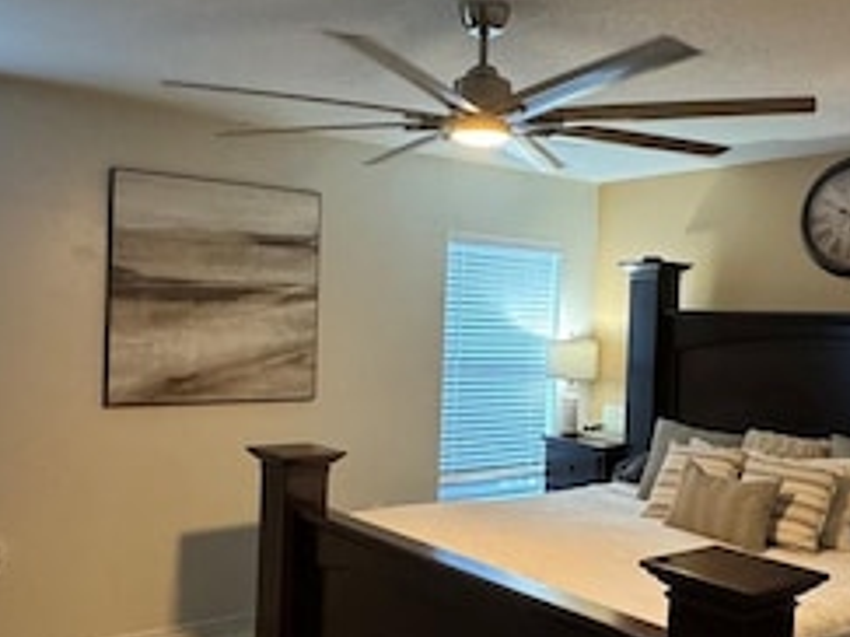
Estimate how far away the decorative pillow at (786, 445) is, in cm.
407.0
